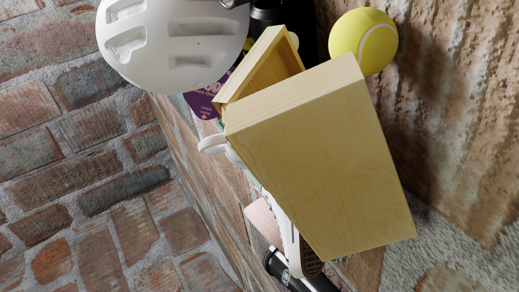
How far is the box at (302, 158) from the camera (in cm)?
42.0
